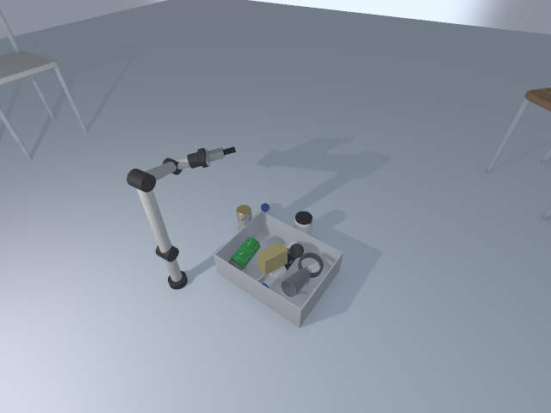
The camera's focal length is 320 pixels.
the cup at (296,281) range from camera (centimetres) ... 110
camera range to the spot at (418,317) (centimetres) ... 115
the jar at (244,253) distance from lens (centimetres) ... 125
deeper object, the spot at (165,97) vs the block at (272,258) ... spot at (165,97)
point-to-point distance the spot at (270,243)–the cup at (296,281) (centimetres) ... 34
depth at the spot at (270,243) (centimetres) ... 141
viewer distance to the spot at (286,264) (centimetres) ... 124
distance between the jar at (244,253) and the spot at (286,264) (centimetres) ... 17
